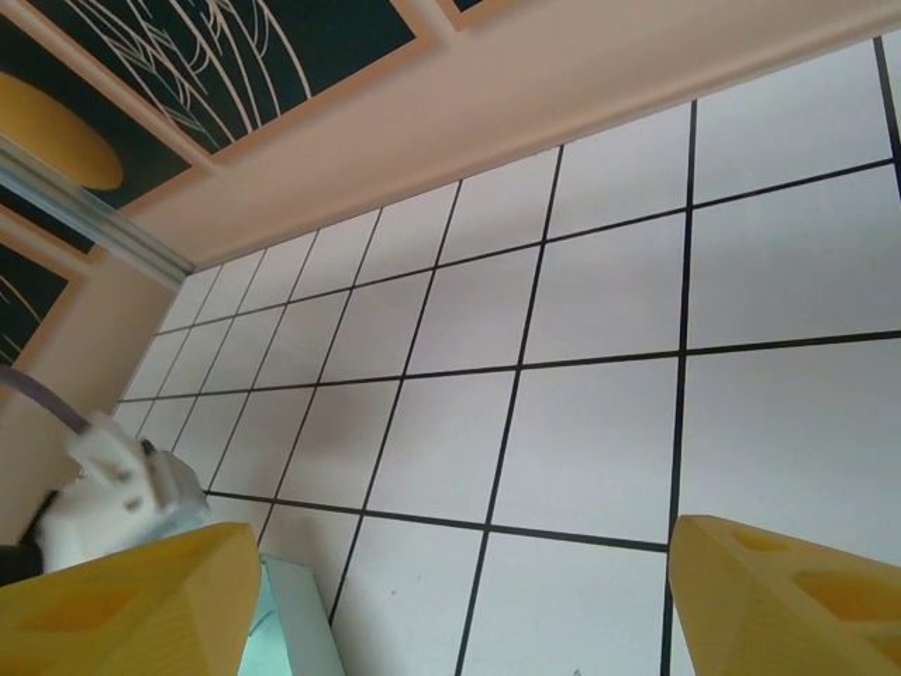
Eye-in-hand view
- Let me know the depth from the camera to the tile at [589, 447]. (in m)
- ~0.296 m
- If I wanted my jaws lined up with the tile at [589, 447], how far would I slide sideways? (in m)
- 0.071 m to the right
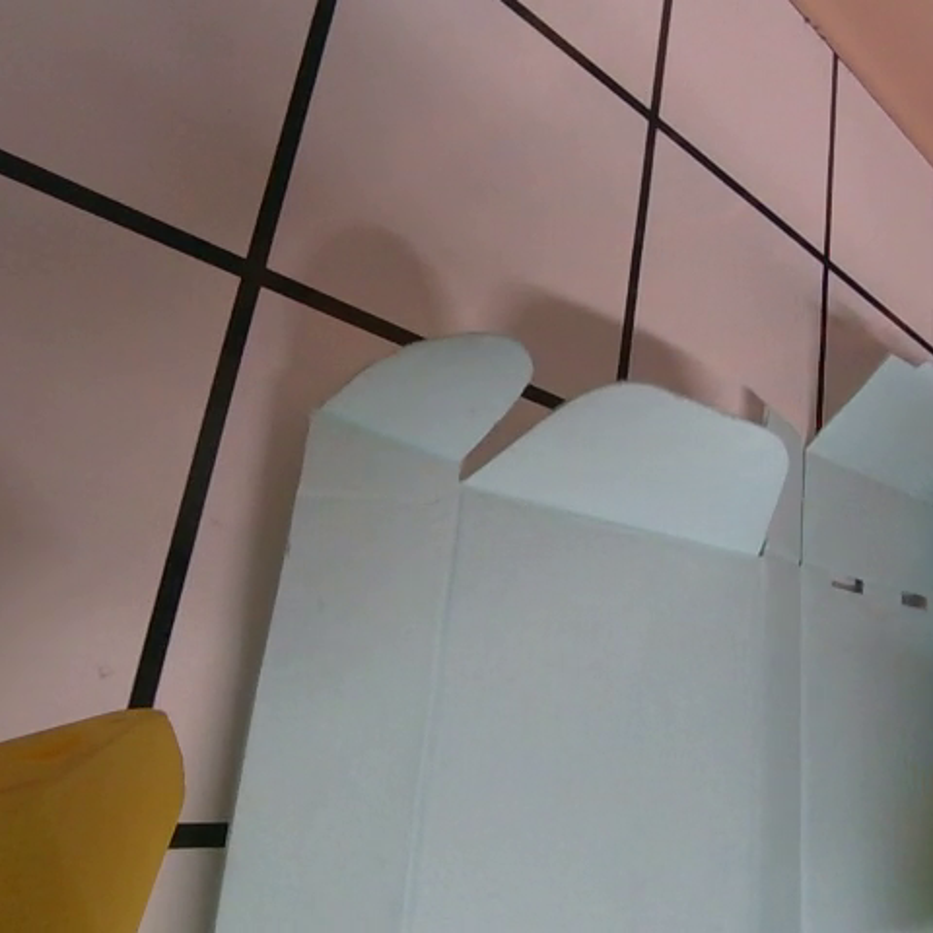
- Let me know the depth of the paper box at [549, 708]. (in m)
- ~0.181 m
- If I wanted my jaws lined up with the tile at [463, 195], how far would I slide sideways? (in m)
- 0.022 m to the left
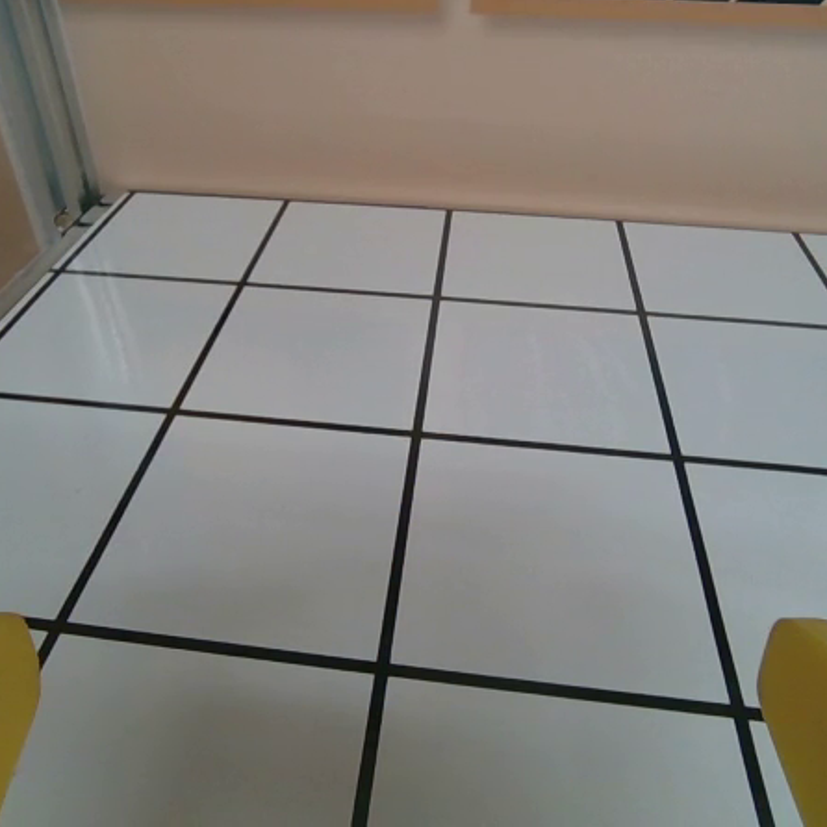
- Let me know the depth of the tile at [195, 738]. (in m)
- ~0.194 m
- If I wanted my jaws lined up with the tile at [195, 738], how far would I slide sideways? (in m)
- 0.053 m to the left
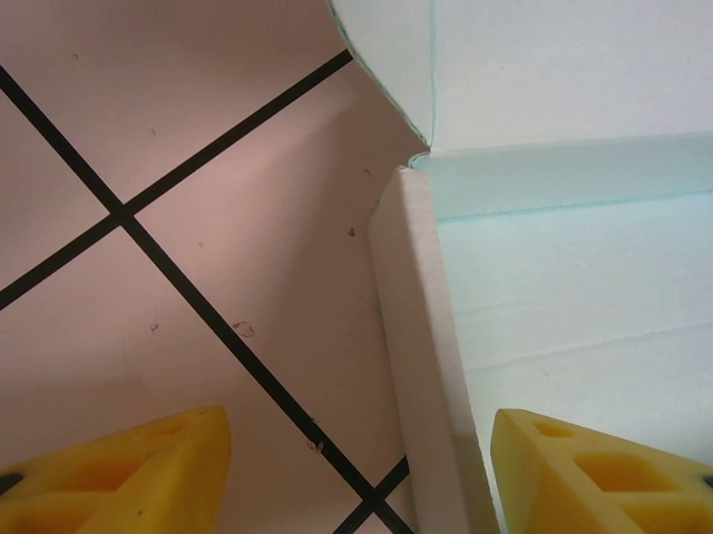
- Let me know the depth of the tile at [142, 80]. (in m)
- ~0.123 m
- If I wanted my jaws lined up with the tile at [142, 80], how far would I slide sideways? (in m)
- 0.062 m to the left
